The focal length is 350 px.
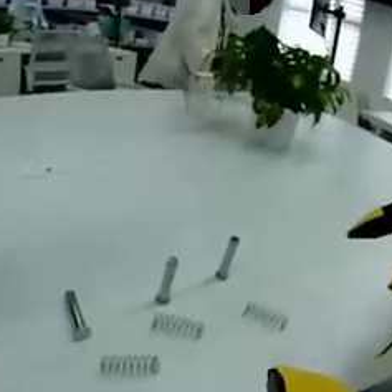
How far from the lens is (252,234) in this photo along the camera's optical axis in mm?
545

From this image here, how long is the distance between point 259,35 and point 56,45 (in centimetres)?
229.8

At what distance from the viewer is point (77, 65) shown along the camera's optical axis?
101.28 inches

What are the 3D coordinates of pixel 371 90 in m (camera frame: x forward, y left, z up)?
(4.933, -2.866, 1.668)

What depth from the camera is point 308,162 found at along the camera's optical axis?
96.7 centimetres

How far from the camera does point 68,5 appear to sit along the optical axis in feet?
15.768

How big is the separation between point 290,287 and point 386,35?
5823 millimetres

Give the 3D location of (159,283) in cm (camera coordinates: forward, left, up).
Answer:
(39.7, 4.1, -10.2)

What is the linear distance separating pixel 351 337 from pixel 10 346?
38.2cm

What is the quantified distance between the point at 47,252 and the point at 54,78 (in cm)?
272.0

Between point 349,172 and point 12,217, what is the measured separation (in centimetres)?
92.6

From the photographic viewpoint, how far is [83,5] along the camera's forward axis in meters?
4.938

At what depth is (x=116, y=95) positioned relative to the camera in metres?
1.246

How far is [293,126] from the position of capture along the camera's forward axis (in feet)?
3.222

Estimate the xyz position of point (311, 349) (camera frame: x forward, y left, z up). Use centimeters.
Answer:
(35.1, -13.6, -16.7)

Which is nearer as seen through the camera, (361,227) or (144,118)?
(361,227)

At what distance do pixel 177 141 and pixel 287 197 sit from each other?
321 mm

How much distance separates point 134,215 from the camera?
0.517 m

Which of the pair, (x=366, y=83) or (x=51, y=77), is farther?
(x=366, y=83)

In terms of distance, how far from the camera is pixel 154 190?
23.81 inches

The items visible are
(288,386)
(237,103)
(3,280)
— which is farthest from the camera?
(237,103)

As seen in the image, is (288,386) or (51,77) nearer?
(288,386)

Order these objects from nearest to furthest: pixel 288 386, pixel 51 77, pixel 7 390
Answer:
pixel 288 386
pixel 7 390
pixel 51 77
